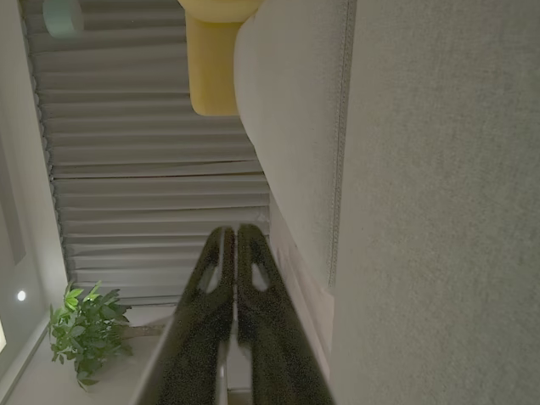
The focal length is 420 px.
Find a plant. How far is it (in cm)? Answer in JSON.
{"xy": [89, 322], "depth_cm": 350.6}
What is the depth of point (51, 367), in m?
3.550
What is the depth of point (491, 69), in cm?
17.3
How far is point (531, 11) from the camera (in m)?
0.150
